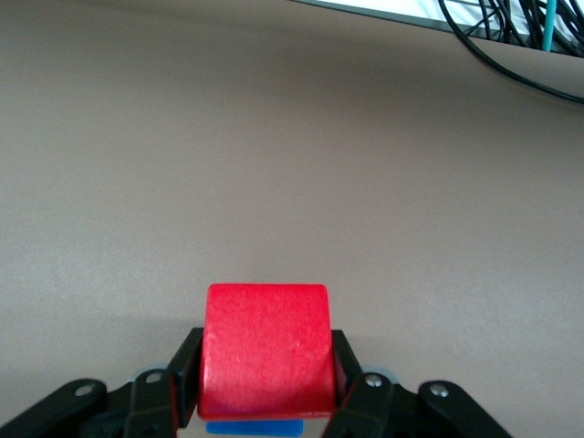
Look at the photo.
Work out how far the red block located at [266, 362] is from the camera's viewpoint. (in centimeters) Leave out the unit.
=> 13.4
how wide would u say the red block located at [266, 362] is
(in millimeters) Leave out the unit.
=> 50
